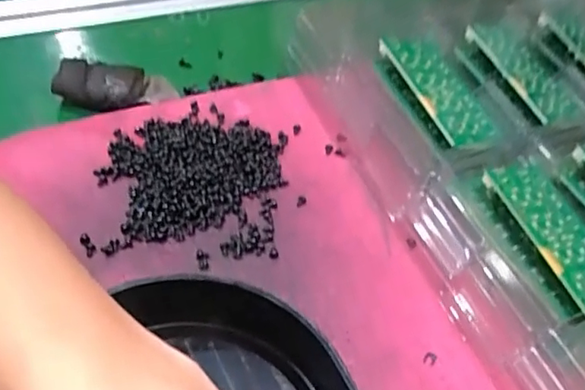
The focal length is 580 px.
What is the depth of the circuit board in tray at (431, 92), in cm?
36.0
